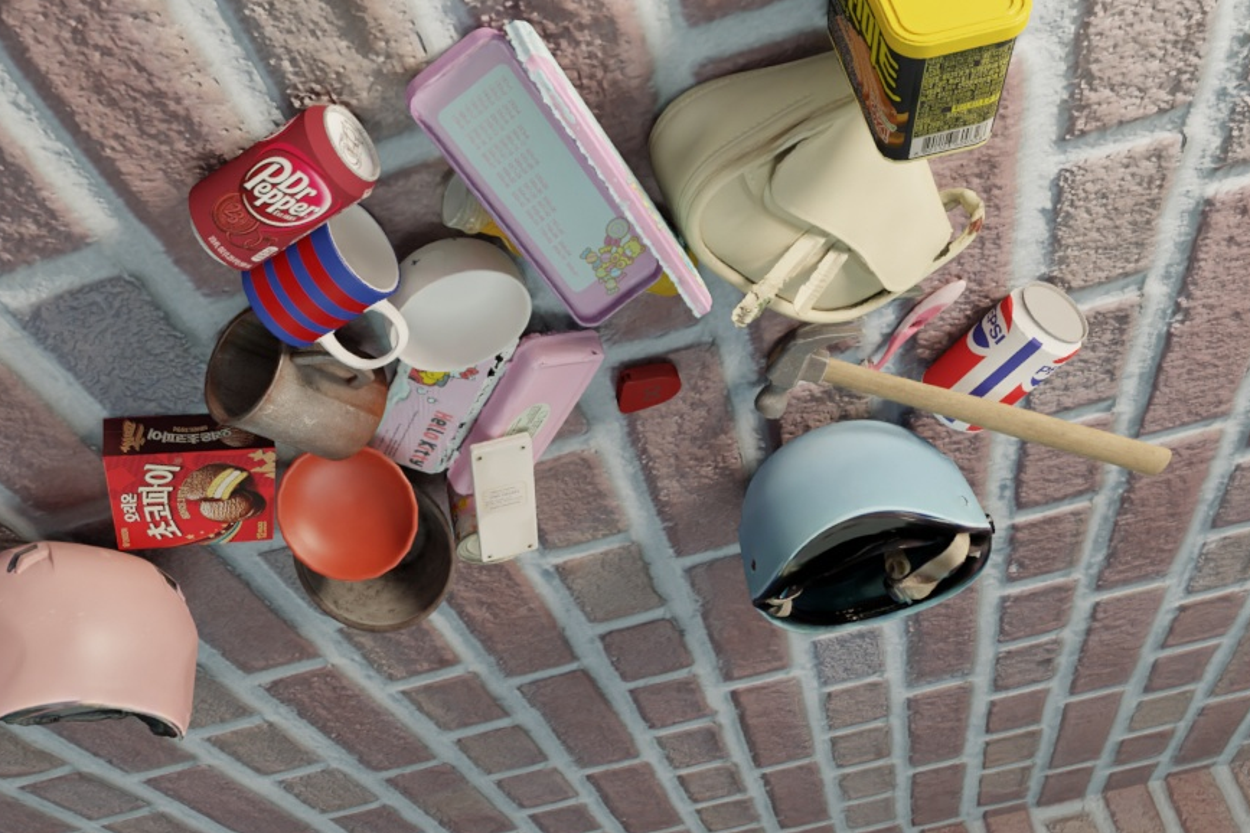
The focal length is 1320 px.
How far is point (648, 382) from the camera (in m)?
1.10
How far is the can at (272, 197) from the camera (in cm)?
81.6
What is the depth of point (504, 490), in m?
1.09
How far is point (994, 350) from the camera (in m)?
1.07
